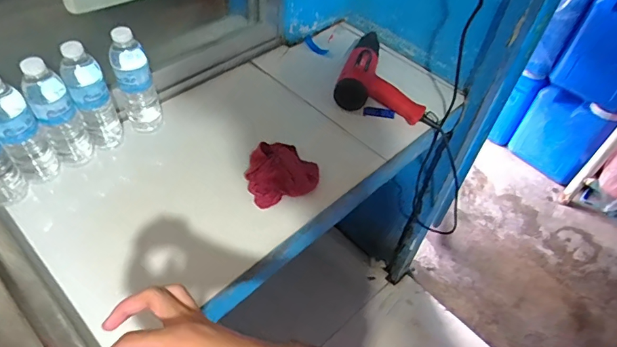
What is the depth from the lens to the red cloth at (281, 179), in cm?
79.3
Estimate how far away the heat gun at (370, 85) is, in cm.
101.2
